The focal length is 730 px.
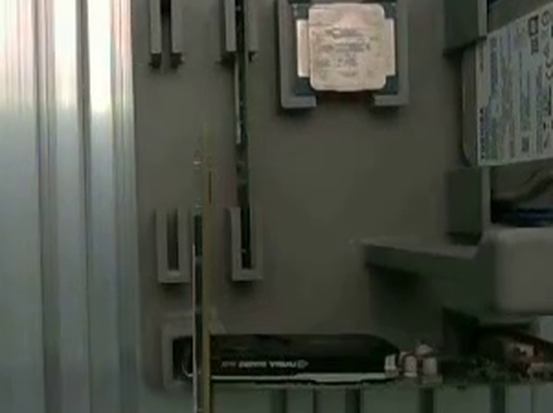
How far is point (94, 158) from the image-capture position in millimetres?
367

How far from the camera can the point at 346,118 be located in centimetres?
38.3

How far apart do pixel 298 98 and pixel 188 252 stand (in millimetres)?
94

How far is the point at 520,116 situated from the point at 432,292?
104 millimetres

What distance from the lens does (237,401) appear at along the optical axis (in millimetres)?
380

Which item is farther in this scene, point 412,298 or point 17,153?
point 412,298

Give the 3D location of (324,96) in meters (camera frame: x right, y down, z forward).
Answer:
(0.023, -0.056, 0.378)

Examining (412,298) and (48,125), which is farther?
(412,298)

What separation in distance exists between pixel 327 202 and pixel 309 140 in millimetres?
33

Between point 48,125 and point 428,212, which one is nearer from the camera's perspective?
point 48,125

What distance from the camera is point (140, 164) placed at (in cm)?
36.4

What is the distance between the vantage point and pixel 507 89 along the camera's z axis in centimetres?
34.4

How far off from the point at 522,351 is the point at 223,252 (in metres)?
0.145

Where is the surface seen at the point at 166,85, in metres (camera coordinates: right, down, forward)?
(-0.056, -0.062, 0.367)

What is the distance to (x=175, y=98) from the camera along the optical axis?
0.367 meters

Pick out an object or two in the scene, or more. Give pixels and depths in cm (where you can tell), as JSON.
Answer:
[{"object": "tray", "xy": [348, 212], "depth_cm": 38.3}, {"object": "ram", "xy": [203, 301]}]

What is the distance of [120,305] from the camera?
0.367 meters

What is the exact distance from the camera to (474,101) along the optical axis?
1.233 feet
